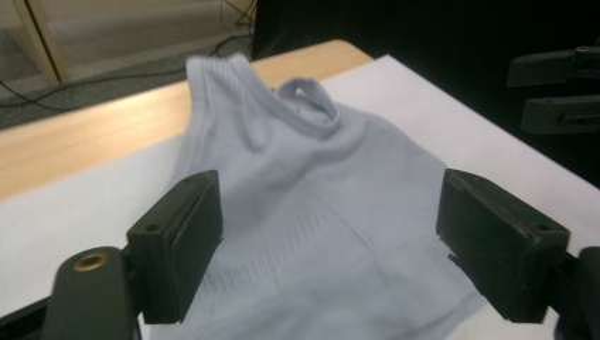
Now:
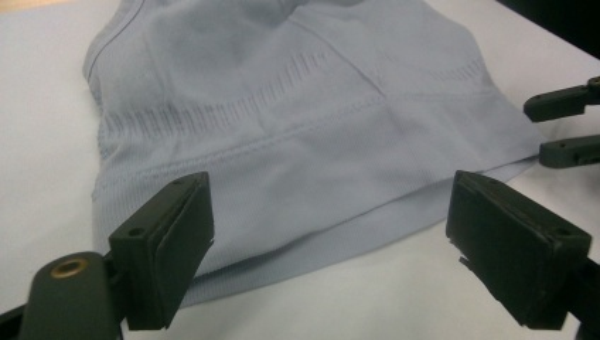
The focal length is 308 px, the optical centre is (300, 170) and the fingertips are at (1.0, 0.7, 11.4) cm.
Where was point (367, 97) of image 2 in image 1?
[359, 253]
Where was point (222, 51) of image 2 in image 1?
[246, 216]
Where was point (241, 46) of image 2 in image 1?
[261, 210]
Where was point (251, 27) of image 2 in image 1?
[268, 195]
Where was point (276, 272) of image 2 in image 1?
out of view
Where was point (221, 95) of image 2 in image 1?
[245, 257]
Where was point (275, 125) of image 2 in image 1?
[287, 283]
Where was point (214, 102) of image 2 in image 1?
[240, 264]
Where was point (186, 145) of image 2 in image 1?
[219, 306]
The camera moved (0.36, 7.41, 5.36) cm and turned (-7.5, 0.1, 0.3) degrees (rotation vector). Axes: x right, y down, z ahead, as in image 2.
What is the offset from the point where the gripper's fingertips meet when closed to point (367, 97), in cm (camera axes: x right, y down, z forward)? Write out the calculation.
Match in image 1: (359, 253)
Lens distortion: small
With the camera's turn undone = (359, 253) rotated by (7.5, -0.1, -0.3) degrees = (357, 211)
Shift in y = 211 - 97 = 114 px
Pixels from centre = 211 - 170 = 41 px
Depth = (focal length * move down - pixels from centre * move ahead) / shift = (308 * 7.41 - 41 * 5.36) / 114 = (2282.28 - 219.76) / 114 = 2062.52 / 114 = 18.1 cm
Right of the camera = (x - centre x) * depth / focal length = (367 - 300) * 18.1 / 308 = 3.9 cm
Down from the camera = (y - centre y) * depth / focal length = (97 - 170) * 18.1 / 308 = -4.3 cm
Offset = (right, down, depth) - fingertips = (3.9, -4.3, 18.1) - (1.0, 0.7, 11.4) = (2.9, -5.0, 6.7) cm
Would the fingertips close on that exact spot? no
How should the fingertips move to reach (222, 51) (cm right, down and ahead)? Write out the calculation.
Match in image 1: (246, 216)
Lens distortion: small
With the camera's turn undone = (246, 216) rotated by (7.5, -0.1, -0.3) degrees = (246, 176)
Shift in y = 176 - 51 = 125 px
Pixels from centre = 176 - 170 = 6 px
Depth = (focal length * move down - pixels from centre * move ahead) / shift = (308 * 7.41 - 6 * 5.36) / 125 = (2282.28 - 32.16) / 125 = 2250.12 / 125 = 18.0 cm
Right of the camera = (x - centre x) * depth / focal length = (222 - 300) * 18.0 / 308 = -4.6 cm
Down from the camera = (y - centre y) * depth / focal length = (51 - 170) * 18.0 / 308 = -7.0 cm
Offset = (right, down, depth) - fingertips = (-4.6, -7.0, 18.0) - (1.0, 0.7, 11.4) = (-5.6, -7.7, 6.6) cm
Would the fingertips close on that exact spot? no
